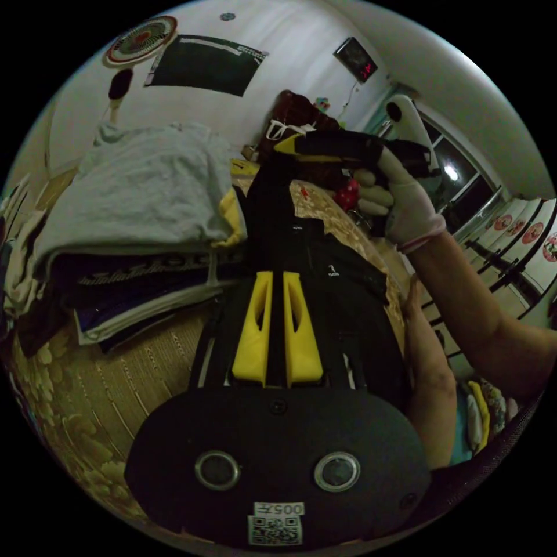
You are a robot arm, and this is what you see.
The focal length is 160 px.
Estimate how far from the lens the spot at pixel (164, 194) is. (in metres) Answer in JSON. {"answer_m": 0.167}
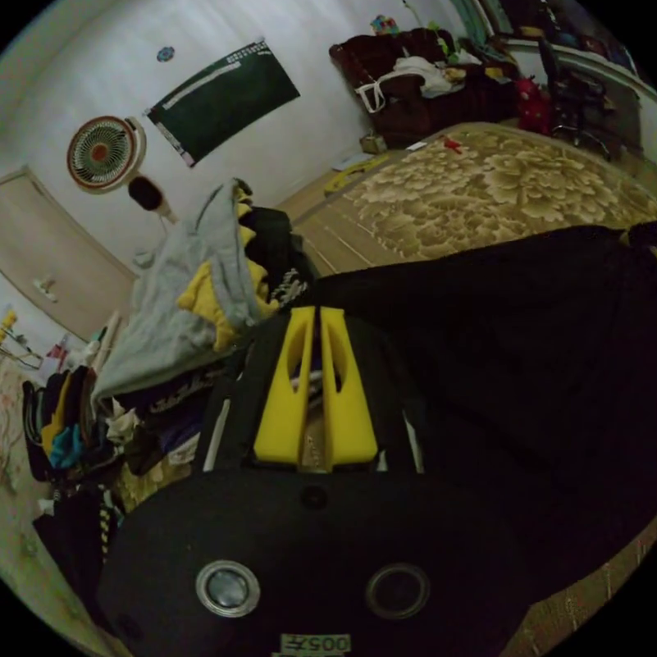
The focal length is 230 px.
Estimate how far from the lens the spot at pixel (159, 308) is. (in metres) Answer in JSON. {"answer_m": 0.243}
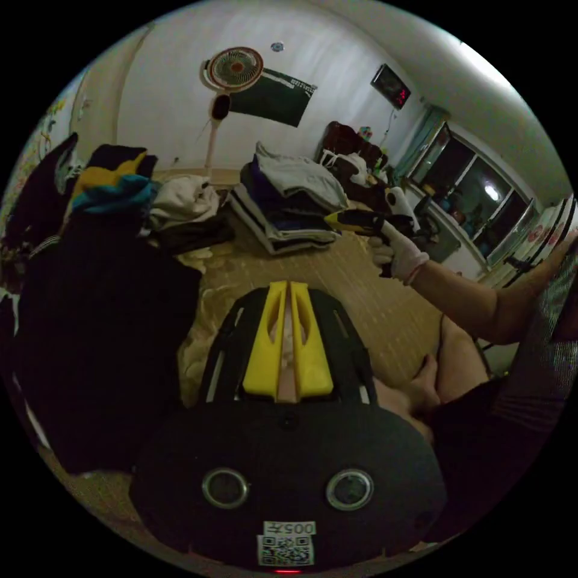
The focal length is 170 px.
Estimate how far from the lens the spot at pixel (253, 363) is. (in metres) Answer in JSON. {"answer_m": 0.070}
